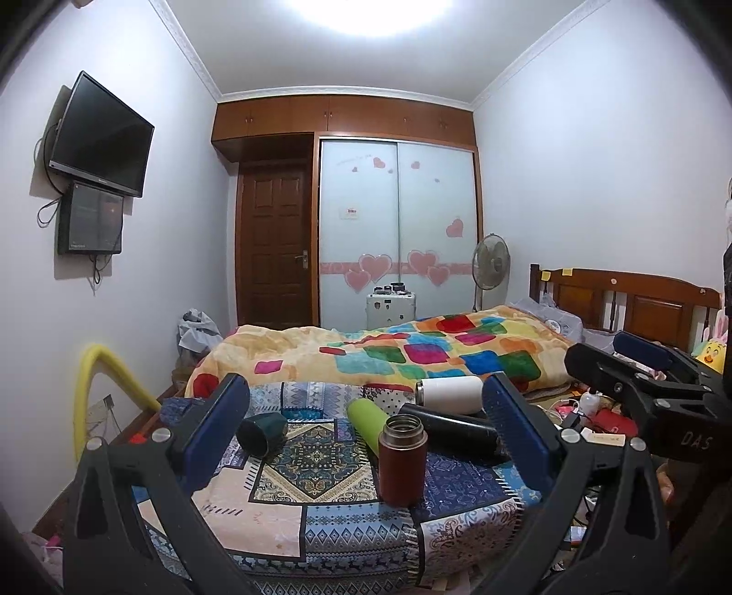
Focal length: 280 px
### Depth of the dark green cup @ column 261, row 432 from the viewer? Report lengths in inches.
15

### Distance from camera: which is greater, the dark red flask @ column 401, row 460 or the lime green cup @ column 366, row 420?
lime green cup

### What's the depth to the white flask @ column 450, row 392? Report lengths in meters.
0.52

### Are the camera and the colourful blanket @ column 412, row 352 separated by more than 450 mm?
yep

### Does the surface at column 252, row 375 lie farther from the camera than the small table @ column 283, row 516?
yep

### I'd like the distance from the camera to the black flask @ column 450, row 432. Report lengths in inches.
16

